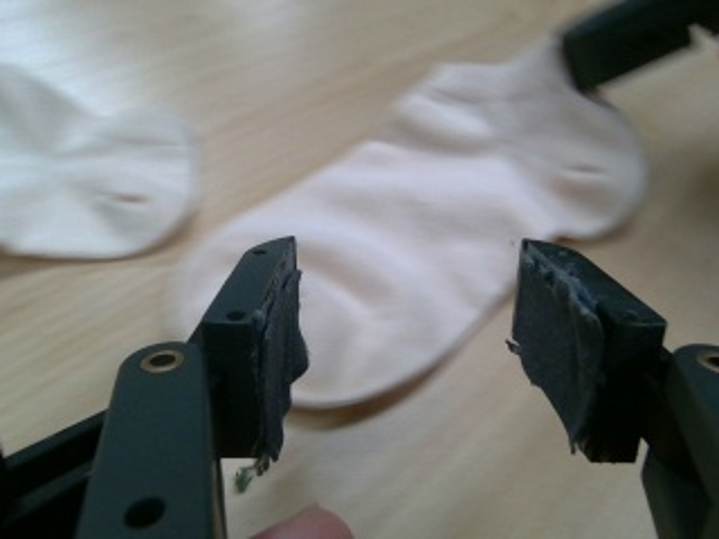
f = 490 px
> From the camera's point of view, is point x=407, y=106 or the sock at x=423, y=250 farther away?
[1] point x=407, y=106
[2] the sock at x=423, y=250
[1] point x=407, y=106
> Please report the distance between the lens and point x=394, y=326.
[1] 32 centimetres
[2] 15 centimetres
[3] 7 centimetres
[2] 15 centimetres
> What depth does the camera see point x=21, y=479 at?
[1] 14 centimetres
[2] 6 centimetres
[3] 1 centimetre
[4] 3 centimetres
[2] 6 centimetres
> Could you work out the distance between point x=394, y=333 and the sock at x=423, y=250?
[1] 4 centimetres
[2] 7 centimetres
[1] 4 centimetres
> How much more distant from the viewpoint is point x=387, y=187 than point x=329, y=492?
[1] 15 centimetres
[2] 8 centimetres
[2] 8 centimetres
